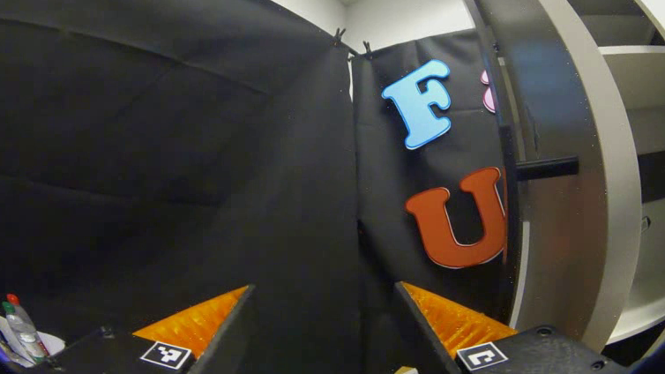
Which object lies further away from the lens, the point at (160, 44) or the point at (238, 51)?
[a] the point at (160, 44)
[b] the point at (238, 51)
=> b
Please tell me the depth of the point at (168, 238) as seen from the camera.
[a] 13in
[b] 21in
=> b
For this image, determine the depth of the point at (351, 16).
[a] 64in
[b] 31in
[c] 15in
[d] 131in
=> a
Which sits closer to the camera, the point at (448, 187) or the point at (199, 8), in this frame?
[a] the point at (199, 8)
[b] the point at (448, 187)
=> a
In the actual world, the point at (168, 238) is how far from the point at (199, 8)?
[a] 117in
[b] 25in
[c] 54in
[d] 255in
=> b
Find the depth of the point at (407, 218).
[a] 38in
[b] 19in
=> a
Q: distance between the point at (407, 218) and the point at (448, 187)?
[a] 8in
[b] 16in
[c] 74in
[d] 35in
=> a
